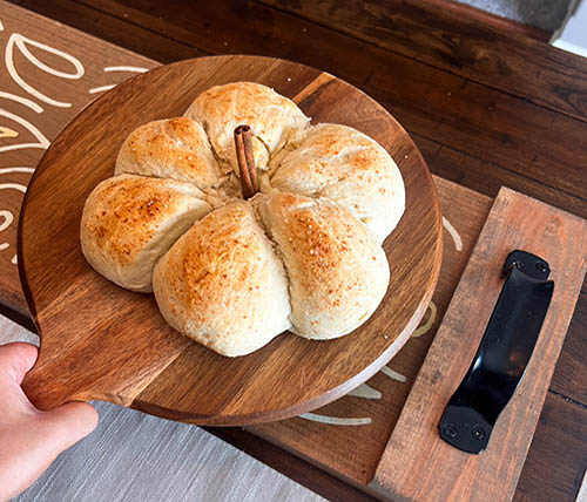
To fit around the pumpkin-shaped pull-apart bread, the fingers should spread 20.1 cm.
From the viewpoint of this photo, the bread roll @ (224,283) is 58.0 cm away.
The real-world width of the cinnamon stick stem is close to 1.1 cm.
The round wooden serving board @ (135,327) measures 28.4 cm across.
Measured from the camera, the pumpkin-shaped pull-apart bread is 59.8 cm away.
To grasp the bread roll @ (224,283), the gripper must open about 8.3 cm.
